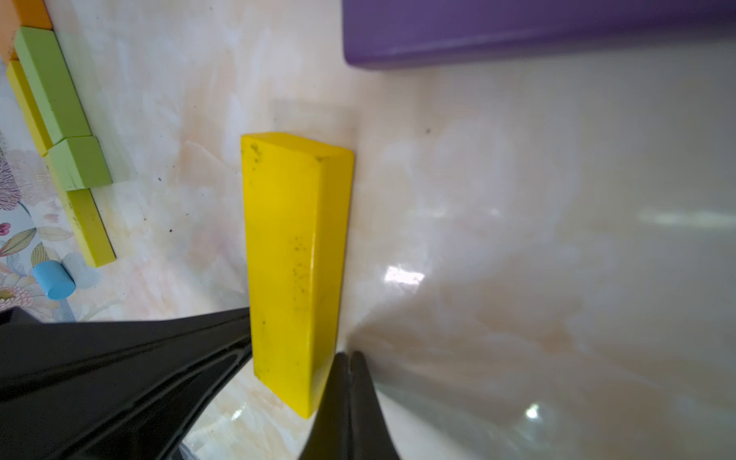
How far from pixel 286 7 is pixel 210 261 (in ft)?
0.364

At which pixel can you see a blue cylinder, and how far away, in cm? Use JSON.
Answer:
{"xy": [54, 277], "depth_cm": 36.0}

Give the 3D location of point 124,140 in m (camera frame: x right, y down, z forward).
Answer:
(-0.140, -0.048, 0.146)

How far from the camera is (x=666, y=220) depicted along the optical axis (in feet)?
0.155

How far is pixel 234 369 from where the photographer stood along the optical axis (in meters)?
0.108

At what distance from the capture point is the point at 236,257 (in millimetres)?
120

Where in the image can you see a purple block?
[541,22]

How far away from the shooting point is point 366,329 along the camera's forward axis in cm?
9.0

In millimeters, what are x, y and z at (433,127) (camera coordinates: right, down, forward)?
(15, -22, 61)

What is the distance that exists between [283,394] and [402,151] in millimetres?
85

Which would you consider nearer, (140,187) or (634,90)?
(634,90)

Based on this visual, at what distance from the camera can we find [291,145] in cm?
6.8

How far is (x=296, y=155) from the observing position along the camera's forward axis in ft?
0.209

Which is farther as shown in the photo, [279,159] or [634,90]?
[279,159]

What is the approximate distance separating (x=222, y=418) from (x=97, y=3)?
24.1cm

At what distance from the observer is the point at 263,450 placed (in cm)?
17.0

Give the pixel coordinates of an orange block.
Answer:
(16, 13)

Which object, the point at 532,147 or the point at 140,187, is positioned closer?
the point at 532,147

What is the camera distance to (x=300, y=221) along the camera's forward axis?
0.068 metres

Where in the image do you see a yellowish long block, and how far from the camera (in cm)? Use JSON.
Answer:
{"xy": [88, 225], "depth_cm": 20.6}

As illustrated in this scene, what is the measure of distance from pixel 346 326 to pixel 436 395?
0.111 feet
